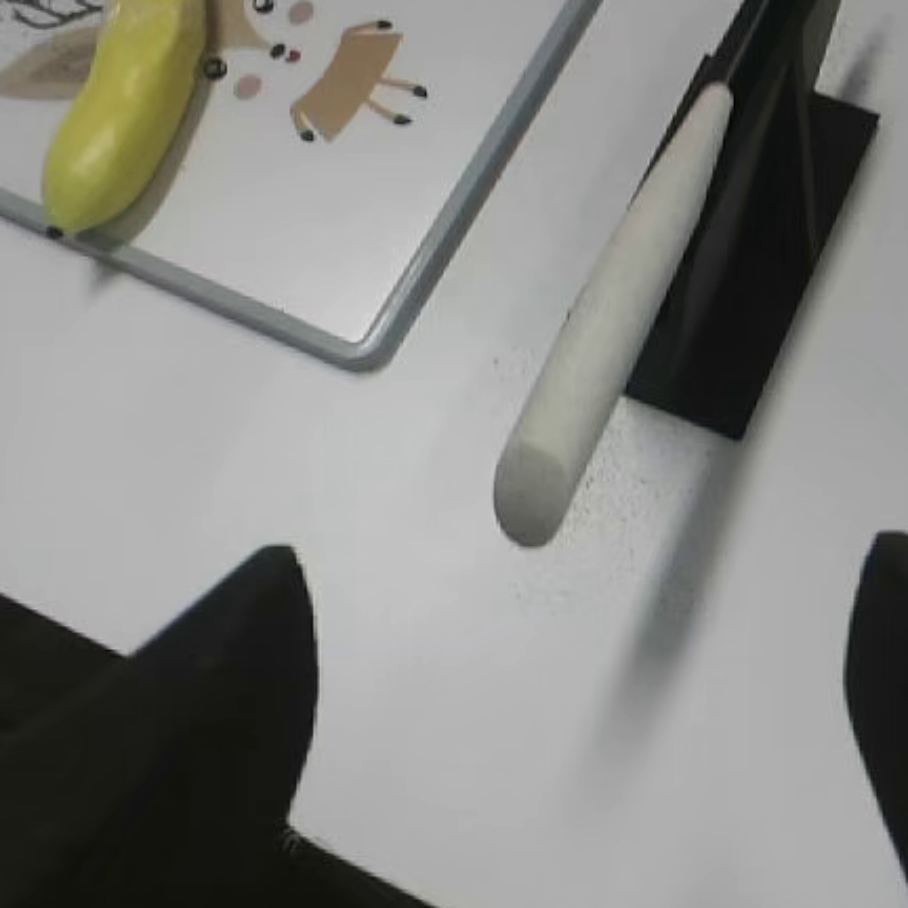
Input: If I flick the handle sideways toward whichever left-or-right border of the image is farthest, does it go right or left?
Output: Left
Input: To list the handle ahead of the banana when naming things across the image from one edge to the other, which edge, right or left, do you begin at?
Output: Right
Input: Would you need to add to the banana's x-coordinate to reach the centre's x?
Output: Yes
